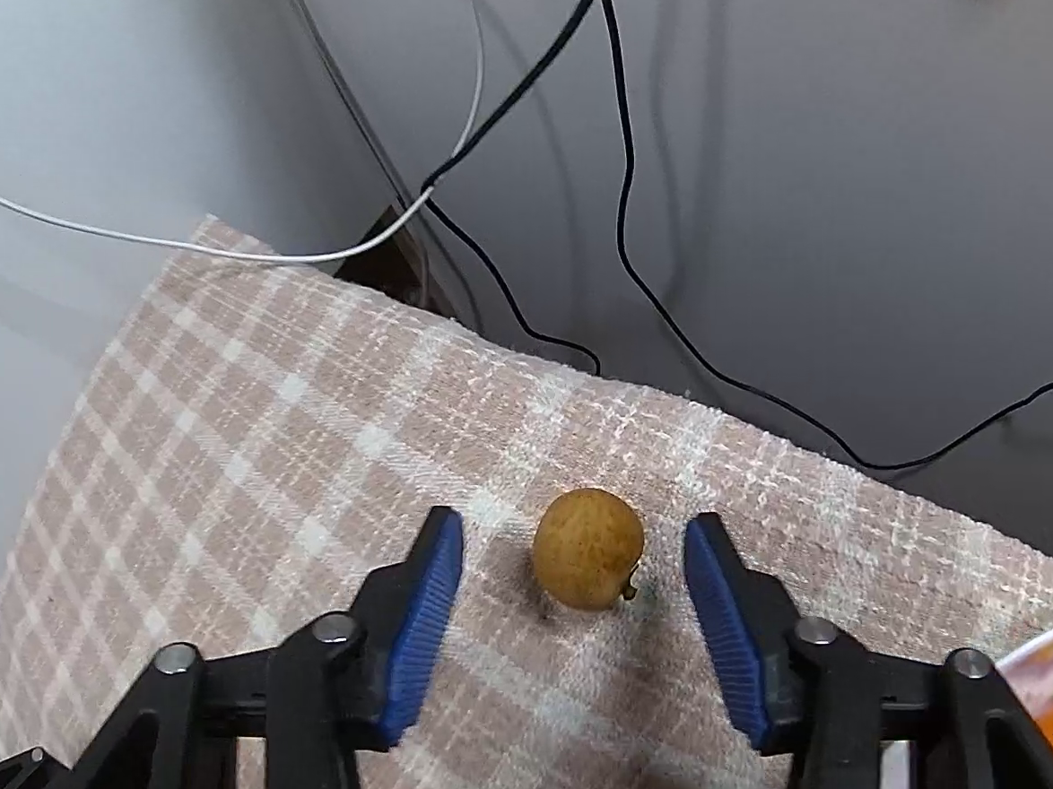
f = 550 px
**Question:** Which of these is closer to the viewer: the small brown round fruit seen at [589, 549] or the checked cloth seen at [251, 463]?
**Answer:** small brown round fruit

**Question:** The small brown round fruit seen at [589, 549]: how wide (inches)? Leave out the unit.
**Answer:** 1.0

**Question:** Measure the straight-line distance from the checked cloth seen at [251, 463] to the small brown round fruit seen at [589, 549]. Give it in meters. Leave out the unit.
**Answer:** 0.134

